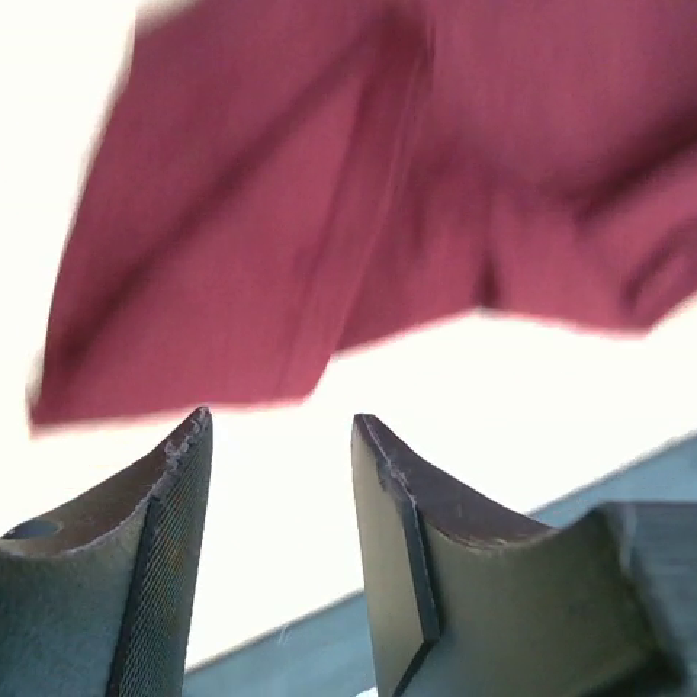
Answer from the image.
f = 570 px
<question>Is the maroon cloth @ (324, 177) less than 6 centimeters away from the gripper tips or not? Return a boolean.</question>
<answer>false</answer>
